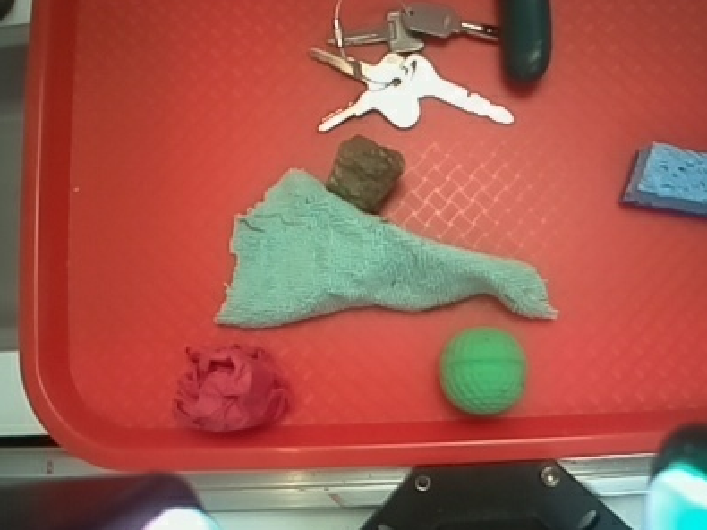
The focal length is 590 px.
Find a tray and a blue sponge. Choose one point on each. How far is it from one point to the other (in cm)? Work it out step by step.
Tray: pixel (145, 81), depth ≈ 33.4 cm
Blue sponge: pixel (700, 181), depth ≈ 31.9 cm
Gap in the image plane ≈ 32.0 cm
Depth gap = 33.4 − 31.9 = 1.5 cm
Distance = √(gap in the image plane² + depth gap²) = √(32.0² + 1.5²) = 32.0 cm
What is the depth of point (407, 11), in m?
0.333
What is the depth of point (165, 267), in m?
0.325
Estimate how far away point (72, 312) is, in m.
0.323
